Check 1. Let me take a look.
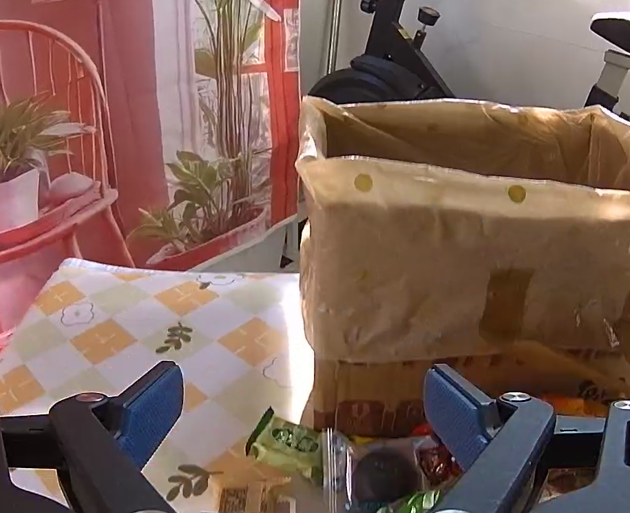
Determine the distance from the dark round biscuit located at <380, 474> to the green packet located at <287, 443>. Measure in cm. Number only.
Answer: 7.7
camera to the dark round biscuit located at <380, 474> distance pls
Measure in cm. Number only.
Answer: 34.1
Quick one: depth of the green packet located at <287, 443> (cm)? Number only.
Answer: 37.7
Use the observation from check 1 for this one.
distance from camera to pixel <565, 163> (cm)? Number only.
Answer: 45.5
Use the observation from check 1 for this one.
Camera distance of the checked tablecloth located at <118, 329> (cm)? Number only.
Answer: 51.1
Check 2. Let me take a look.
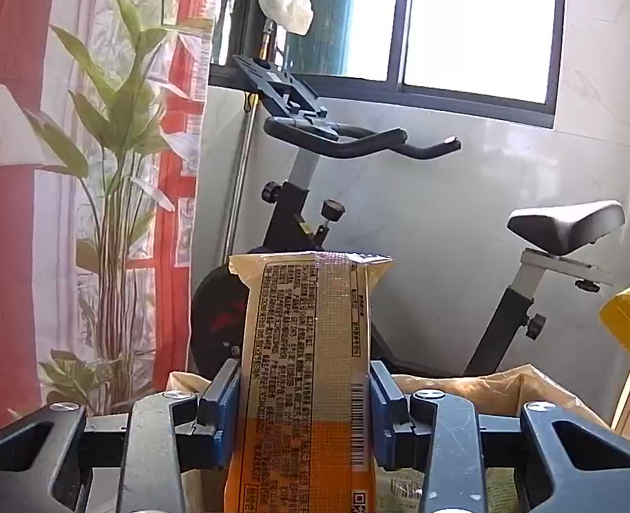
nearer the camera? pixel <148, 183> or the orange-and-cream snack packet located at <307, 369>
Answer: orange-and-cream snack packet located at <307, 369>
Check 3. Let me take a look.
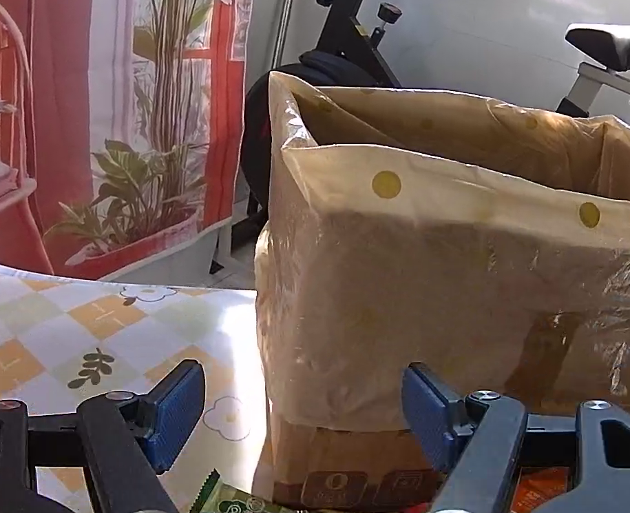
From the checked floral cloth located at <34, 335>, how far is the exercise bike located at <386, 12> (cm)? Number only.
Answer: 101.2
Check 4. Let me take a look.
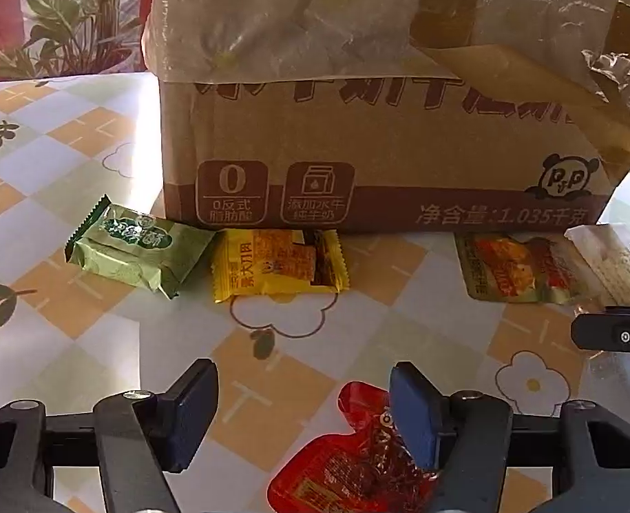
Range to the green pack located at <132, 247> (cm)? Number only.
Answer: 24.4
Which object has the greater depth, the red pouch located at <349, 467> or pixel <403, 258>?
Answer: pixel <403, 258>
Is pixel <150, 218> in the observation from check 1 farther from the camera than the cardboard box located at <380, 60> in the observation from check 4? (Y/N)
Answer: Y
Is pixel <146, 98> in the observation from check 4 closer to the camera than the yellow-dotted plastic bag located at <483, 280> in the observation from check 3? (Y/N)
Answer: N
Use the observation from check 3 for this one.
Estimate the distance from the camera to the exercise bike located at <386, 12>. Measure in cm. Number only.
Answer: 107.7
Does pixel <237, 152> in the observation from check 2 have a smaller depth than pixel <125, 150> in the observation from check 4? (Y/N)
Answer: N
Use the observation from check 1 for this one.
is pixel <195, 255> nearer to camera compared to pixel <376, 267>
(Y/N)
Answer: N
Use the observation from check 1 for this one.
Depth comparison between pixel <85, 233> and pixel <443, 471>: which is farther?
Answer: pixel <85, 233>
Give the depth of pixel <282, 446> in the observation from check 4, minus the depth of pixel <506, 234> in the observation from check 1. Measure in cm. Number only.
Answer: -7.1
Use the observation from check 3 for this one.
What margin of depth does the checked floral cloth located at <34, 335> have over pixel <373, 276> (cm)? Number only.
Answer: 19.3
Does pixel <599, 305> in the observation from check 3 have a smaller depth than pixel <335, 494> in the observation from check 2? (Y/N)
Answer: N
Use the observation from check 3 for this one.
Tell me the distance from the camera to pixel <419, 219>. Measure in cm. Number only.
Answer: 18.9
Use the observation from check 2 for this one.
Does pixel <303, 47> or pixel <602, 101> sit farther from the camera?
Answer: pixel <303, 47>
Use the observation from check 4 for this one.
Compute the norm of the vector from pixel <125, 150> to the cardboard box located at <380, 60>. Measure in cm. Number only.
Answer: 19.9
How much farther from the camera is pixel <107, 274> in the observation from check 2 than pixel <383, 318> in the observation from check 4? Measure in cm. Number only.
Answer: 63.5
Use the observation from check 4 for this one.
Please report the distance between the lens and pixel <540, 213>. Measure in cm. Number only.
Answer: 30.7
